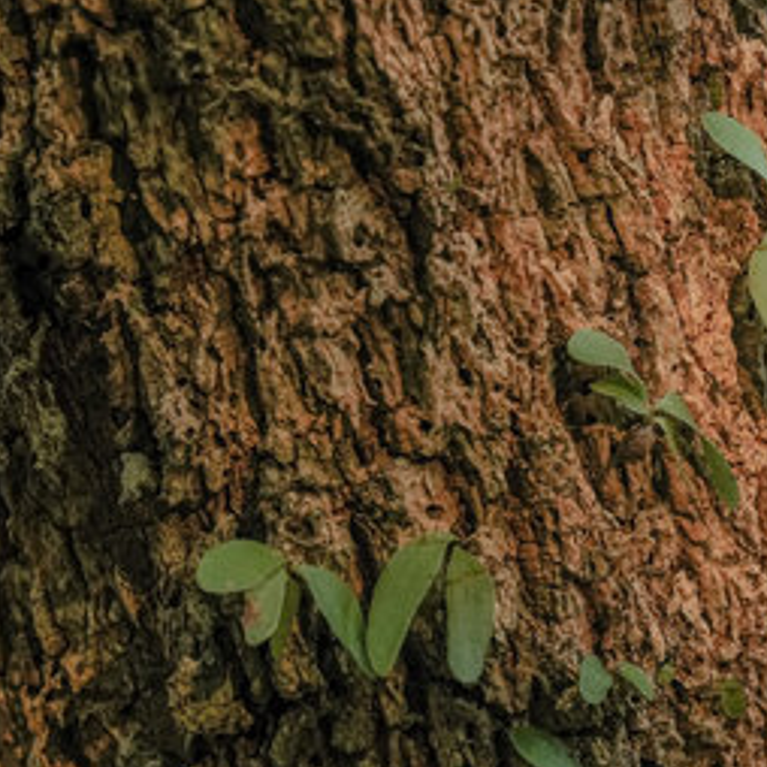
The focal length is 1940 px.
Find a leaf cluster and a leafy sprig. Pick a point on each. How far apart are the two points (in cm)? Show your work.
Leaf cluster: pixel (345, 608), depth ≈ 52.6 cm
Leafy sprig: pixel (653, 409), depth ≈ 55.8 cm
Gap across the image ≈ 10.2 cm
Depth gap = 55.8 - 52.6 = 3.2 cm
Total distance = √(gap across the image² + depth gap²) = √(10.2² + 3.2²) = 10.7 cm
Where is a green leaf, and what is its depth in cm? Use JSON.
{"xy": [400, 599], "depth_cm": 52.3}
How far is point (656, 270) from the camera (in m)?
0.570
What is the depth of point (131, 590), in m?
0.548
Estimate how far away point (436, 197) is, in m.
0.532
